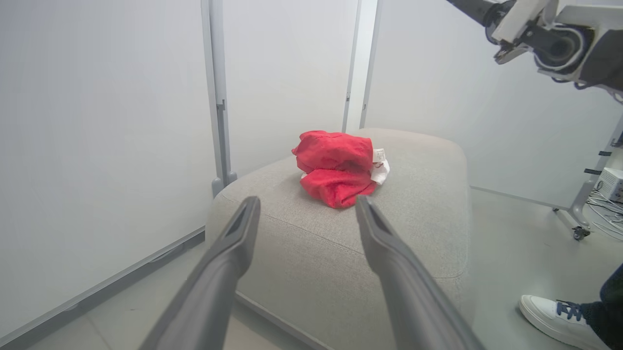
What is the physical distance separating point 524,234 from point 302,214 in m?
1.12

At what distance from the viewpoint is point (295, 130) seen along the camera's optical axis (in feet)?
4.04

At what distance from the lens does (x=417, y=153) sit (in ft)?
2.59

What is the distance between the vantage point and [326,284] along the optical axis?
1.293 feet

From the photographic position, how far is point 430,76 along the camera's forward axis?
1.14 meters

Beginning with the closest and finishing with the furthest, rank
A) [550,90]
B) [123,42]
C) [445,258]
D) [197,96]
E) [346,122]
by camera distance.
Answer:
[445,258] < [123,42] < [197,96] < [550,90] < [346,122]

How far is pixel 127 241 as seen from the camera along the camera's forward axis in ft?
2.06

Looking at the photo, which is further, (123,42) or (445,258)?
(123,42)

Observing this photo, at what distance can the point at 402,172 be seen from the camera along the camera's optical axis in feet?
2.01

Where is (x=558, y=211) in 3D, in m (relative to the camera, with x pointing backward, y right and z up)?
(-1.144, 1.267, -0.214)

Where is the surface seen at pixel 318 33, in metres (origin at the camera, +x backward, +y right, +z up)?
(-1.125, 0.043, 0.649)

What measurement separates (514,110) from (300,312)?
1232 millimetres

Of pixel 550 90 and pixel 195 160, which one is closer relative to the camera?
pixel 195 160

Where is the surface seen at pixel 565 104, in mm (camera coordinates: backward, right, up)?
(-944, 1084, 273)

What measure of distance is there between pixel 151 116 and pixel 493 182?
146.8 centimetres

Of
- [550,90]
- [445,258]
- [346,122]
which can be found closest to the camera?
[445,258]

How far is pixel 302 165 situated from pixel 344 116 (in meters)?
1.07

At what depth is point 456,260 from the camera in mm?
365

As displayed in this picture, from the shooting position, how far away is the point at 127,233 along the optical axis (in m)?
0.62

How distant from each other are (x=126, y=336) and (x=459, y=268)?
71.8 centimetres

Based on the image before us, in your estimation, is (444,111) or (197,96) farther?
(444,111)

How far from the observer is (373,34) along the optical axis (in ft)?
3.93

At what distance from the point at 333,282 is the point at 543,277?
88.7 centimetres
